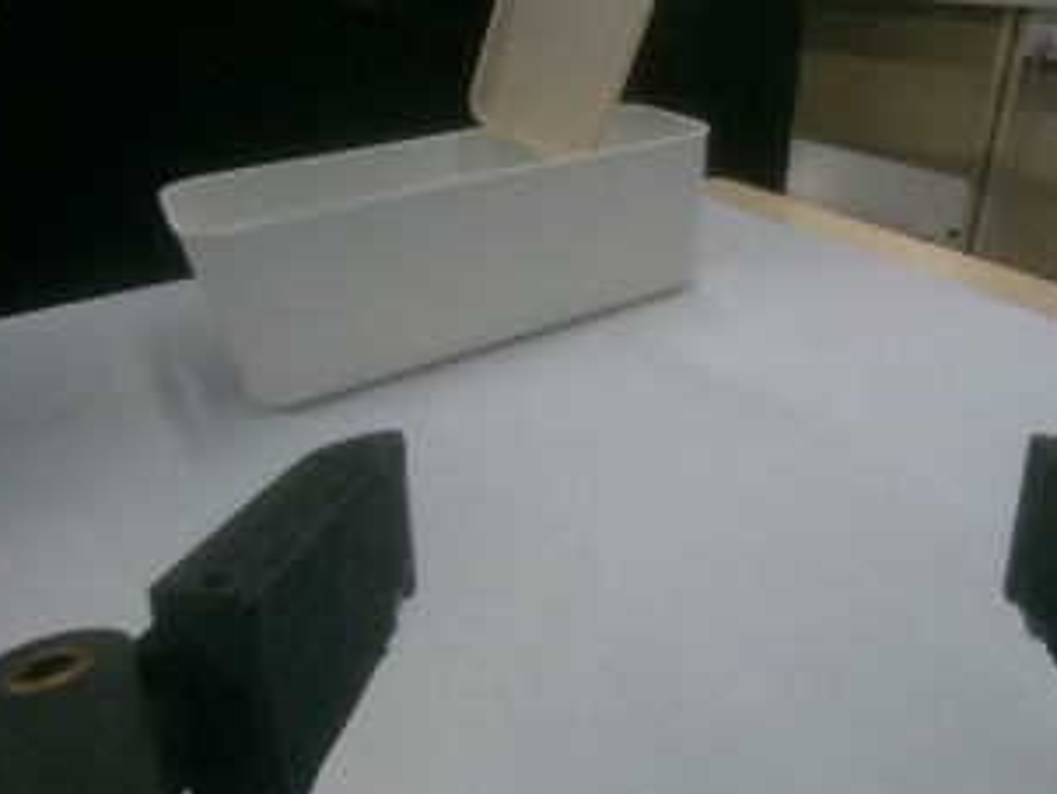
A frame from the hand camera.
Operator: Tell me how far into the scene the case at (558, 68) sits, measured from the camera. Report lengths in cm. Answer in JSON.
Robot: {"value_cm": 39.9}
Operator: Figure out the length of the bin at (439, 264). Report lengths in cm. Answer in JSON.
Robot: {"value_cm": 25.4}
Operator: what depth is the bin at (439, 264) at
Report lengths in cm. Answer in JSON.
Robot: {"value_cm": 36.8}
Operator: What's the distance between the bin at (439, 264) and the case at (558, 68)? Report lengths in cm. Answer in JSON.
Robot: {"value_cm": 12.6}
